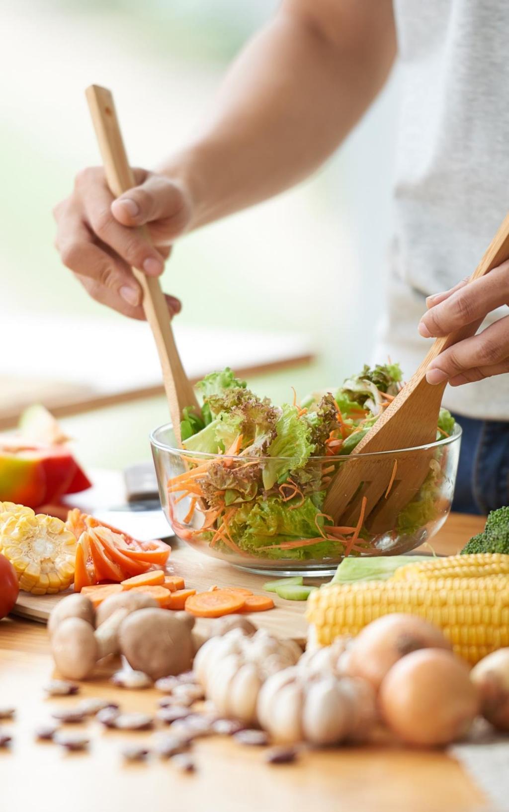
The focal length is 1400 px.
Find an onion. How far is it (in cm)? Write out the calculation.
Location: (390, 645)
Edges: (346, 665), (435, 626)
Span in pixels = √((435 − 346)² + (665 − 626)²) = 97 px
Real span ≈ 5.4 cm
Distance = focal length × real span / span in pixels = 1400 × 5.4 / 97 = 77.9 cm
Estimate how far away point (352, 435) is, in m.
1.037
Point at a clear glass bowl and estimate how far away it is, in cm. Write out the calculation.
Location: (282, 507)
Edges: (162, 507), (450, 507)
Span in pixels = 450 − 162 = 288 px
Real span ≈ 21.1 cm
Distance = focal length × real span / span in pixels = 1400 × 21.1 / 288 = 102.6 cm
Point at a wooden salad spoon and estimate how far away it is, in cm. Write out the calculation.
Location: (147, 284)
Edges: (93, 84), (181, 443)
Span in pixels = √((181 − 93)² + (443 − 84)²) = 370 px
Real span ≈ 31.7 cm
Distance = focal length × real span / span in pixels = 1400 × 31.7 / 370 = 119.9 cm
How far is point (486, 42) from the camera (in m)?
1.256
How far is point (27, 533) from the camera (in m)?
1.016
